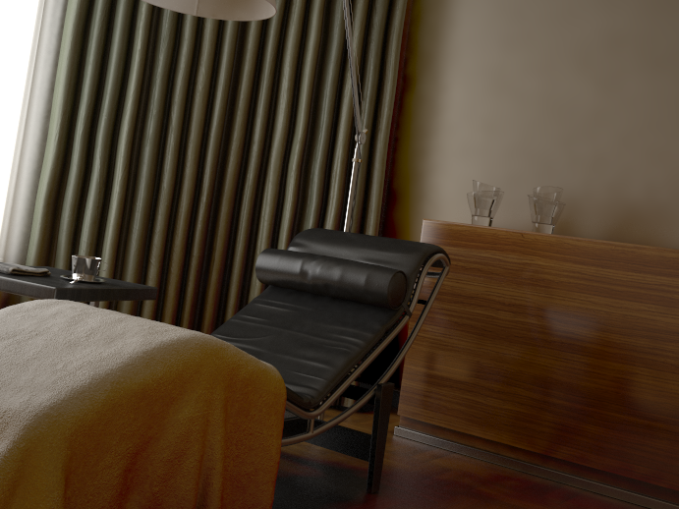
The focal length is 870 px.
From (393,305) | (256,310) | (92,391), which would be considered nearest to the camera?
(92,391)

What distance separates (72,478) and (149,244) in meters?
2.14

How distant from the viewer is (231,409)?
2.18m

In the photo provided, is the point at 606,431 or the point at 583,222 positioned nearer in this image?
the point at 606,431

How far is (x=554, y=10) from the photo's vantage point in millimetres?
3793

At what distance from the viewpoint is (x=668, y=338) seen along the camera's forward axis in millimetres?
3059

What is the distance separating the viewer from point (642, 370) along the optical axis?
3105 millimetres

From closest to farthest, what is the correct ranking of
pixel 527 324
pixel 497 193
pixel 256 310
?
pixel 256 310 → pixel 527 324 → pixel 497 193

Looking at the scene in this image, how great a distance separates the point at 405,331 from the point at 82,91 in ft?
6.00

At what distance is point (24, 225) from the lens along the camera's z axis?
149 inches

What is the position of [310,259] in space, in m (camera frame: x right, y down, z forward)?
(-0.10, 0.02, 3.00)

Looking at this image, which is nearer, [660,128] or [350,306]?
[350,306]

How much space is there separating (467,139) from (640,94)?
0.80m

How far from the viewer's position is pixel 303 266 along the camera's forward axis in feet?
9.83

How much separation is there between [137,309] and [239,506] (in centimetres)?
179

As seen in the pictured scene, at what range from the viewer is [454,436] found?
3.52 m

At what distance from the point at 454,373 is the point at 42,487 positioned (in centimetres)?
206

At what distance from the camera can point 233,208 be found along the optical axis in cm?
394

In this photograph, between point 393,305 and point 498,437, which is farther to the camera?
point 498,437

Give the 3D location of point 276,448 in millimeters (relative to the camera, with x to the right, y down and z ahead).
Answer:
(-163, 498, 2302)

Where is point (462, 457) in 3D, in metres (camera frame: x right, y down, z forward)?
(0.47, 0.78, 3.44)

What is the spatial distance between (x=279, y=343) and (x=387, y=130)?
4.91 feet

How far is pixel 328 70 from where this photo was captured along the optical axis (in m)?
3.94
